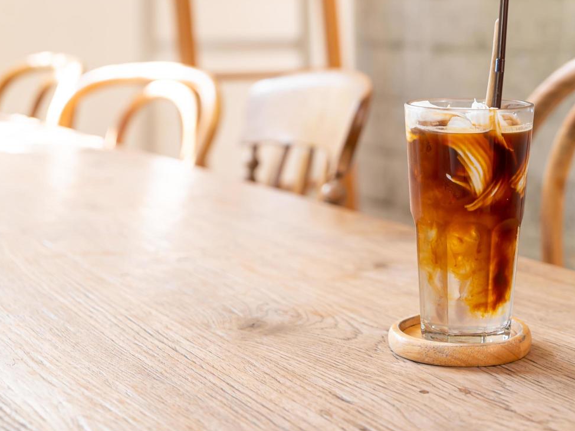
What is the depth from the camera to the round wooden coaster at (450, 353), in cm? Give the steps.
Opposite edges: (387, 340), (531, 344)
Actual span across the line of sight: about 8.2 cm
Span in the image = sqrt((531 - 387)^2 + (344 - 340)^2) = 144 px
Focal length: about 950 px
Depth = focal length * actual span / span in the image = 950 * 8.2 / 144 = 54.1 cm
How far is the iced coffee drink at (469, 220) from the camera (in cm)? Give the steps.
Opposite edges: (469, 100), (469, 341)
Actual span across the line of sight: about 14.1 cm
Span in the image = 341 - 100 = 241 px
Depth = focal length * actual span / span in the image = 950 * 14.1 / 241 = 55.6 cm
